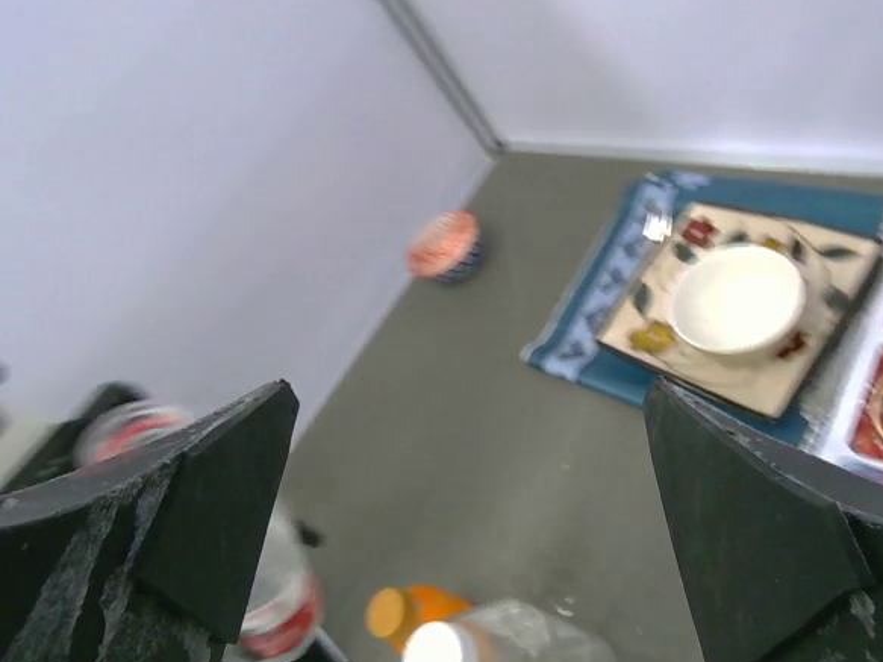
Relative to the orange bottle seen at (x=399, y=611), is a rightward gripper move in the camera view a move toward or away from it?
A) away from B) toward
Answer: A
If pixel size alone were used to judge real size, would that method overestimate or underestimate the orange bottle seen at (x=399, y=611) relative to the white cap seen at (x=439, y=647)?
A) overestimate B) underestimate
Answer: B
